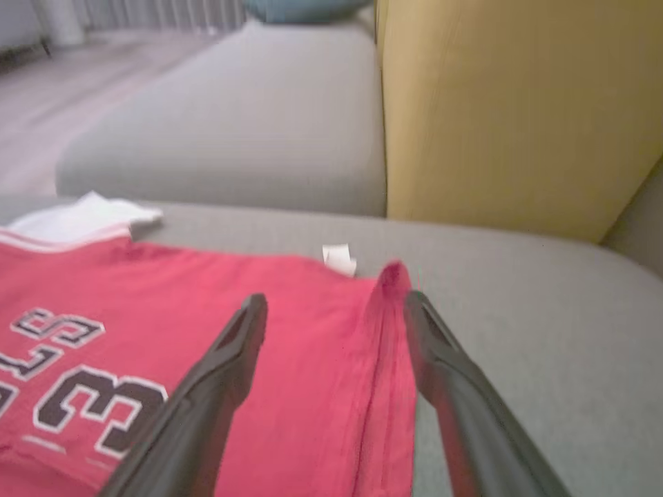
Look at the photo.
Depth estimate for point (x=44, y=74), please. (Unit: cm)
213.9 cm
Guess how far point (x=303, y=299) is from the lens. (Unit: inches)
10.4 in
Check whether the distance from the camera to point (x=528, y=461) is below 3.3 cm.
No
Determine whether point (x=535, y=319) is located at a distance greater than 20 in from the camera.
No
